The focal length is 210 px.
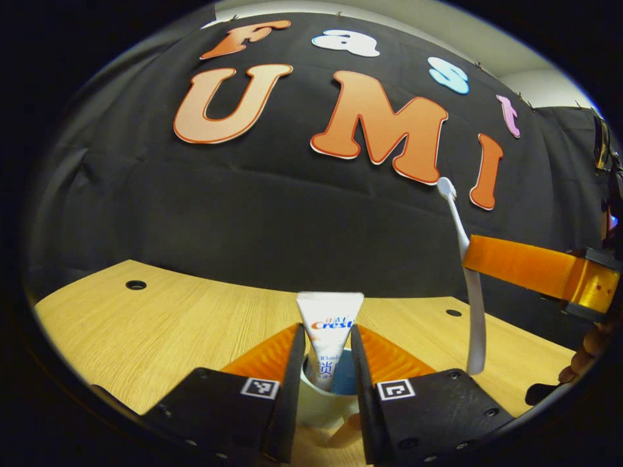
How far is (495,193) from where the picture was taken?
57.5 cm

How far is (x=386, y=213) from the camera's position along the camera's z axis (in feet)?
1.75

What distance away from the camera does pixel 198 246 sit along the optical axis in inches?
19.67

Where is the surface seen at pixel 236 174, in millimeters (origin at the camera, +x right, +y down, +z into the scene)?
(-186, -164, 470)

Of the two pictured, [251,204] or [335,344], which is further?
[251,204]

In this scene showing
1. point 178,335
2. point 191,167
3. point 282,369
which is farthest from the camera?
point 191,167

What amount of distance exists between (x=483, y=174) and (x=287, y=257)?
2.582ft

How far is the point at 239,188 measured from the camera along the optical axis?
47.8cm

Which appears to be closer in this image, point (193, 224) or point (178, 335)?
point (178, 335)

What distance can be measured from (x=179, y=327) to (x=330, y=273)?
0.41 meters

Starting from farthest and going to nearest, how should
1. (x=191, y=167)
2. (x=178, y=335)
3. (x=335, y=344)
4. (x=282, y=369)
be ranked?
(x=191, y=167) → (x=178, y=335) → (x=335, y=344) → (x=282, y=369)

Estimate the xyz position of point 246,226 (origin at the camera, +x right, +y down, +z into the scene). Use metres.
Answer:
(-0.162, -0.020, 0.502)

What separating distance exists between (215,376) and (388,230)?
553 millimetres

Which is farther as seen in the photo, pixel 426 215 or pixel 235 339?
pixel 426 215

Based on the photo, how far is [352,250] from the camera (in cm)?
54.6

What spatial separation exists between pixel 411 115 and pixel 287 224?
512 mm

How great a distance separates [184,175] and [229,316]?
40.8 centimetres

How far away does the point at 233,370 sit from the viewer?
0.07 metres

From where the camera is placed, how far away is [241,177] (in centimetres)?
47.3

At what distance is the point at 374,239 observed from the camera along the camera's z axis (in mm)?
547

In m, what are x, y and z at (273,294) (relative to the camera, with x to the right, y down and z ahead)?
(-0.102, 0.182, 0.519)

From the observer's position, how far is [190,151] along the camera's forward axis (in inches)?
17.38

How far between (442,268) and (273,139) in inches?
27.32
